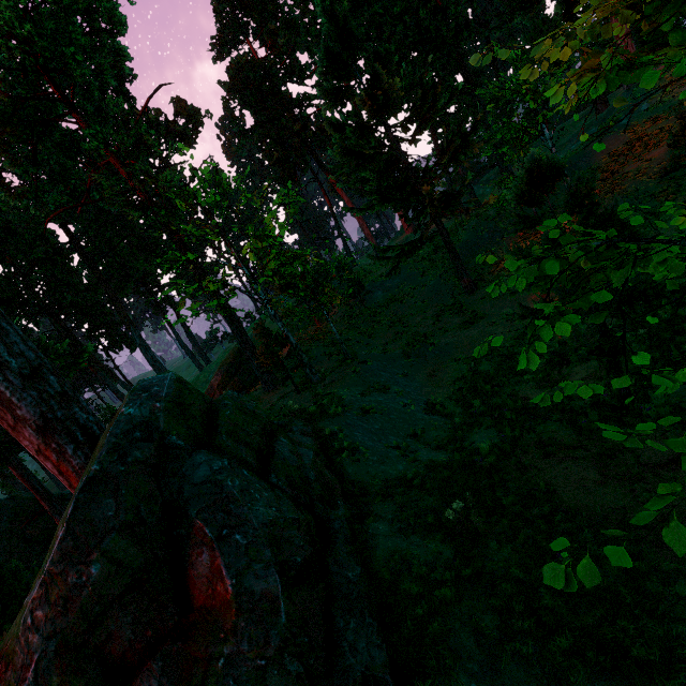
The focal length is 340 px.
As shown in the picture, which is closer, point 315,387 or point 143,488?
point 143,488

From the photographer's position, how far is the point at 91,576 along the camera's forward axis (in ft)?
14.4

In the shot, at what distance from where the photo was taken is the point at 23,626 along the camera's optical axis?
13.9 feet

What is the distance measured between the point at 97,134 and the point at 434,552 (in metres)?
18.9

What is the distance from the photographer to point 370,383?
1470 cm

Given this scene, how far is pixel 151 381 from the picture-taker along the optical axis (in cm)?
747

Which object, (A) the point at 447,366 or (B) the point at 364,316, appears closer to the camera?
(A) the point at 447,366

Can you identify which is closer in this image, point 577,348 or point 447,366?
point 577,348

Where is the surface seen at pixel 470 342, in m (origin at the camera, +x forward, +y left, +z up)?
(16.88, -6.25, 0.03)

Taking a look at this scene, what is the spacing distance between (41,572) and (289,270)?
512 inches

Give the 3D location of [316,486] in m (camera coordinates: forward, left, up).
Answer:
(6.97, 0.53, -2.91)

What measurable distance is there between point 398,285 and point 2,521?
26.6m

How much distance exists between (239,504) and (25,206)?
3814 cm

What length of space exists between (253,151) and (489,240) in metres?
59.0

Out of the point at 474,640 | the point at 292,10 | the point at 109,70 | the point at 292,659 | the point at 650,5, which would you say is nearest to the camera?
the point at 650,5

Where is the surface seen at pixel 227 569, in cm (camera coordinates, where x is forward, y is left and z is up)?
(450, 151, -298)

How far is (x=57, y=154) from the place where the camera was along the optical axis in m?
17.5

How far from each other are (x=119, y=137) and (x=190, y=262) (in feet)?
20.0

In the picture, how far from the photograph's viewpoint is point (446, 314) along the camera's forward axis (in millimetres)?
21578

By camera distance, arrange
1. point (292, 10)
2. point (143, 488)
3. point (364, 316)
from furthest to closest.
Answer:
point (292, 10)
point (364, 316)
point (143, 488)

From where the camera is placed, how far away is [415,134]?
18297 millimetres

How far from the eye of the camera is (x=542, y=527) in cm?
589

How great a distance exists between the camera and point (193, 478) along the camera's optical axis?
5.71 metres
